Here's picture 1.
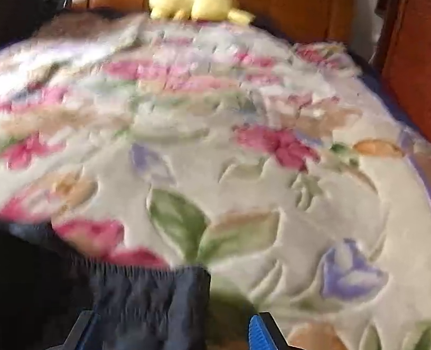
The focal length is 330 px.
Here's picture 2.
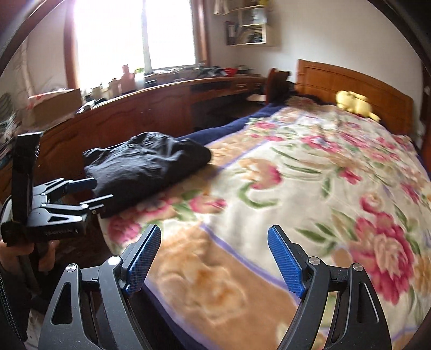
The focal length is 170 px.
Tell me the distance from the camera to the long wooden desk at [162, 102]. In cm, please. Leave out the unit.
96.0
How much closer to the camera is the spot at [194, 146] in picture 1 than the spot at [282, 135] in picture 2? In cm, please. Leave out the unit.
16.6
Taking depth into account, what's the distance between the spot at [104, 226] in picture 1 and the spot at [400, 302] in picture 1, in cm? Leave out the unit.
32.8
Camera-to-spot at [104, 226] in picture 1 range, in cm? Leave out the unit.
31.8
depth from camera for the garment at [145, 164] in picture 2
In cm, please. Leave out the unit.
38.3
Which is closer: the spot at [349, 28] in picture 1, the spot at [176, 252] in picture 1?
spot at [176, 252] in picture 1
